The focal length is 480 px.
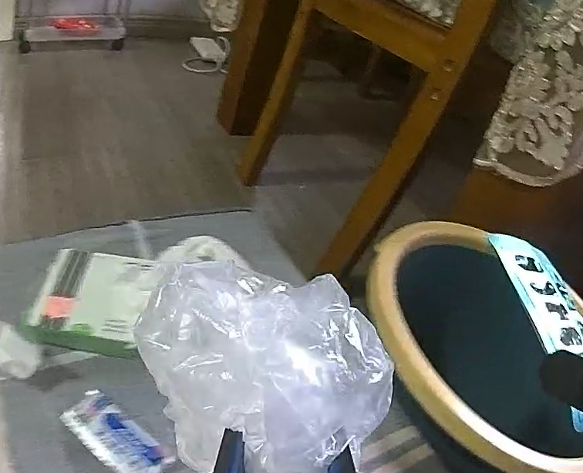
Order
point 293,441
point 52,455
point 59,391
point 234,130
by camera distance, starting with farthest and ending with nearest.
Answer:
point 234,130, point 59,391, point 52,455, point 293,441

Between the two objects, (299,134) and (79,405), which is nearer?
(79,405)

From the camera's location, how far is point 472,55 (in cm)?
48.1

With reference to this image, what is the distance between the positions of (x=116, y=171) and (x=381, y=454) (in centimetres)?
73.1

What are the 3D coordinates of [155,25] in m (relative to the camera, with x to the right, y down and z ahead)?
(-0.472, -0.776, 1.542)

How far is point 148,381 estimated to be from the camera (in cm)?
25.1

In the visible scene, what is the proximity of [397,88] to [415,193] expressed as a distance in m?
0.76

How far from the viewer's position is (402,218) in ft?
3.24

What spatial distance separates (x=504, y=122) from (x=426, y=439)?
35.0cm

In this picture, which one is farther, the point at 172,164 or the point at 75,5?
the point at 75,5

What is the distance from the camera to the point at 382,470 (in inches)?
9.58

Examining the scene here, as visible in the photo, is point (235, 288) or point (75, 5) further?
point (75, 5)

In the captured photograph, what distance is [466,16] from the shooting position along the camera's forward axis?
0.47 meters

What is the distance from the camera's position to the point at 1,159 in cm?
77.3

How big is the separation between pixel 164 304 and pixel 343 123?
124.9cm

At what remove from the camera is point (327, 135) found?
120.9 centimetres

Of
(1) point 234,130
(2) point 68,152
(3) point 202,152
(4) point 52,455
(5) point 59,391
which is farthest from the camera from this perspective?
(1) point 234,130

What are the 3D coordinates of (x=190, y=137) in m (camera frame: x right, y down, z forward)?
(-0.216, -0.220, 1.003)

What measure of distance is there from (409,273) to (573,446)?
0.22m

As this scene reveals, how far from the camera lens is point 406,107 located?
1.65m

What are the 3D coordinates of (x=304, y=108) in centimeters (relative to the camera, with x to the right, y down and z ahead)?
(3.9, -37.1, 133.2)

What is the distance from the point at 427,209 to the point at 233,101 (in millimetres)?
497

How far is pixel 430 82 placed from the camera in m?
0.53
